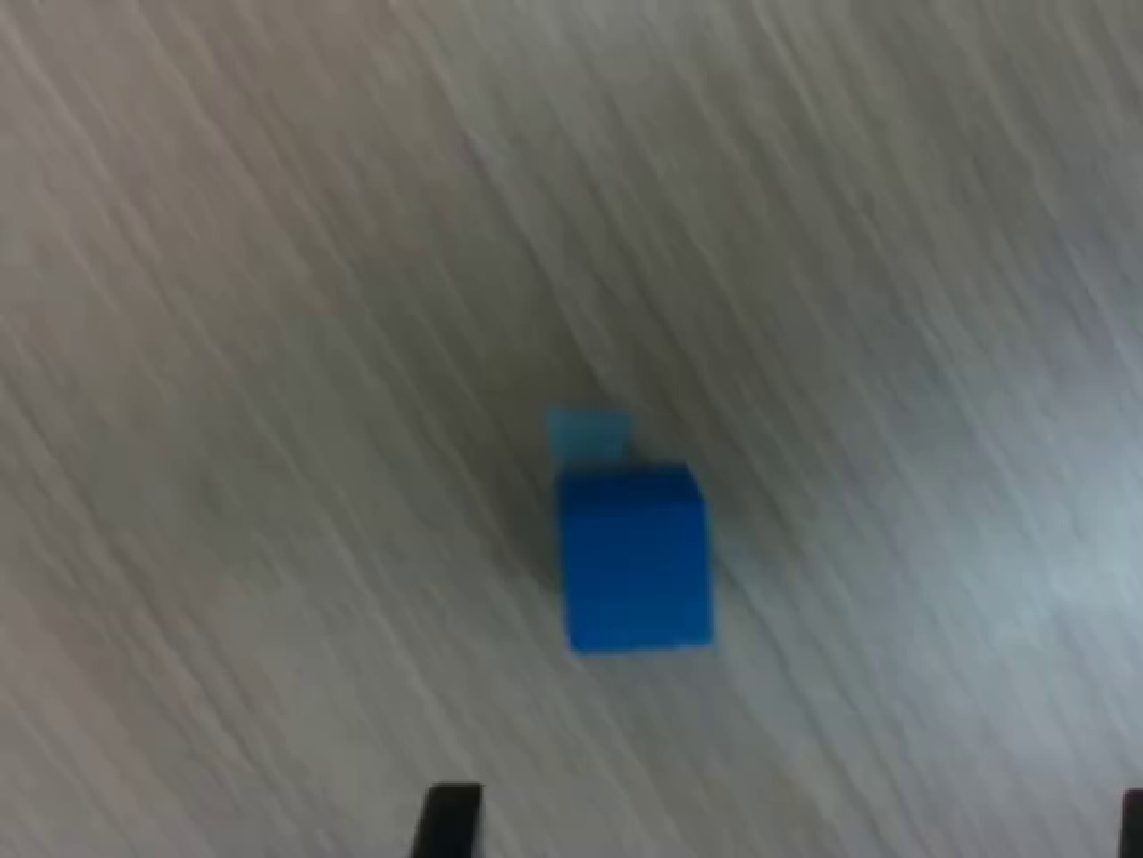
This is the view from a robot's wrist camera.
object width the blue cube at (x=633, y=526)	2.4 cm
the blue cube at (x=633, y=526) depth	18.3 cm
